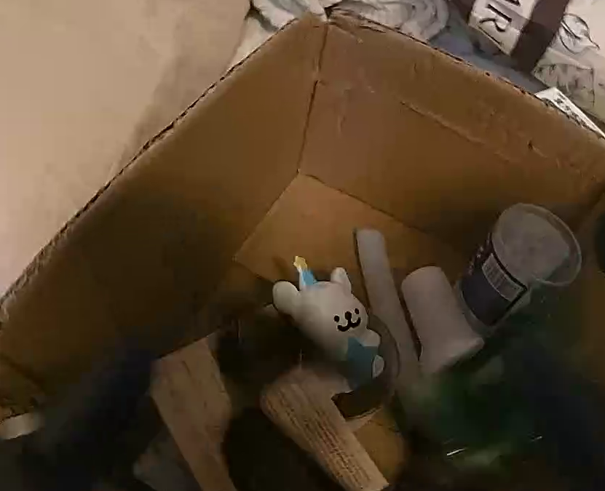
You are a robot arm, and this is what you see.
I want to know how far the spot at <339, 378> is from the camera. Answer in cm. 22.8 centimeters
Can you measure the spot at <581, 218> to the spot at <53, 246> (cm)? 29.3 centimeters
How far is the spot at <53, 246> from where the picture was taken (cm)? 13.0 centimeters
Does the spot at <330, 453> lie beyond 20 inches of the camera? Nope
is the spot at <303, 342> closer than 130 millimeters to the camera Nope
